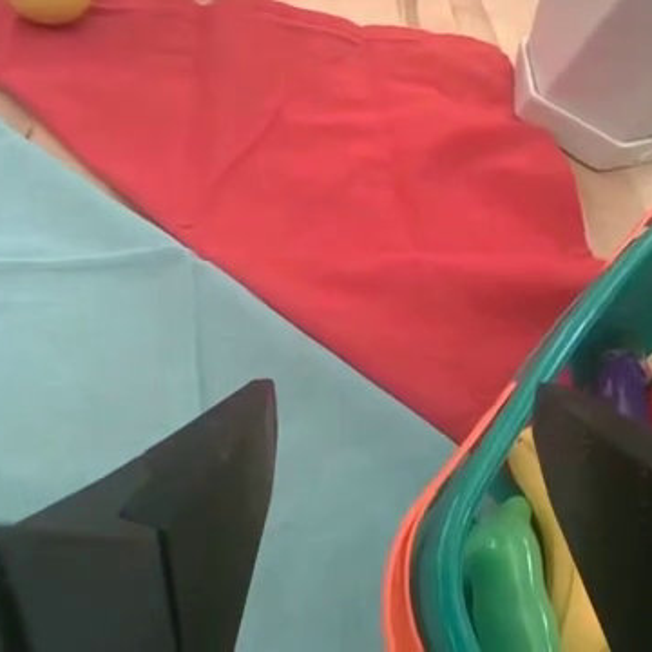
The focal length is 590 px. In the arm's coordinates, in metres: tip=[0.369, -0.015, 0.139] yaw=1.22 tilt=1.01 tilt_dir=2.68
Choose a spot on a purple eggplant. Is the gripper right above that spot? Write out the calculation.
Purple eggplant: pixel (623, 373)
Where the gripper would land: (311, 588)
Offset right in the image ≈ 0.135 m
Offset up in the image ≈ 0.090 m
Image right, in the arm's axes = (cos(yaw), sin(yaw)) = (cos(1.22), sin(1.22)) = (0.344, 0.939)
Image up, in the arm's axes = (-sin(yaw), cos(yaw)) = (-0.939, 0.344)
Move = offset right * image right + offset up * image up = 0.135 * (0.344, 0.939) + 0.090 * (-0.939, 0.344) = (-0.038, 0.158) m
Goal = tip + move = (0.369, -0.015) + (-0.038, 0.158) = (0.331, 0.143) m
Length of the move = sqrt((-0.038)^2 + 0.158^2) = 0.163 m
Lined up (within 0.02 m)? 0.163 >= 0.02, so no
